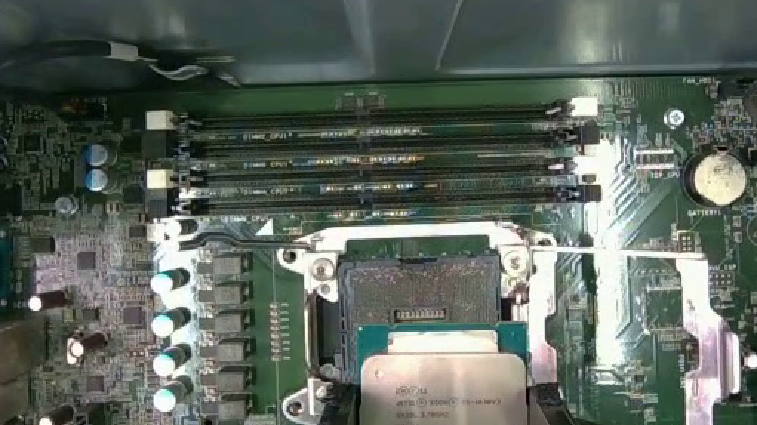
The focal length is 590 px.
[INFO] the coin battery near (716, 175) - width: 0.023 m
[INFO] measured depth of the coin battery near (716, 175): 0.217 m
[INFO] sensor-to-open cpu socket near (418, 285) distance: 0.215 m
